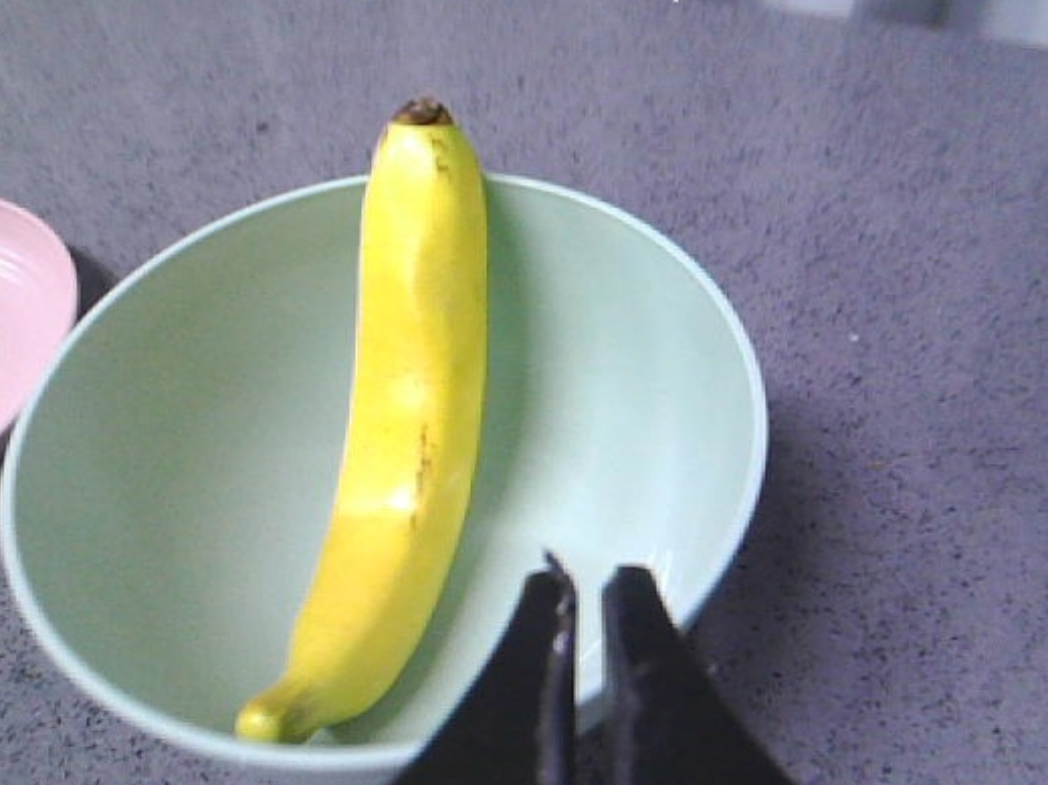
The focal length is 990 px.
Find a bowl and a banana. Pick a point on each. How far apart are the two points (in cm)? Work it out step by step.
Bowl: at (168, 487), depth: about 30.2 cm
Banana: at (404, 481), depth: about 29.3 cm
Gap across the image: about 7.3 cm
Depth gap = 30.2 - 29.3 = 0.9 cm
Distance = sqrt(gap across the image^2 + depth gap^2) = sqrt(7.3^2 + 0.9^2) = 7.4 cm
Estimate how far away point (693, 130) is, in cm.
50.2
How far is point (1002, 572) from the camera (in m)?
0.329
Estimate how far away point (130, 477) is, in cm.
28.9
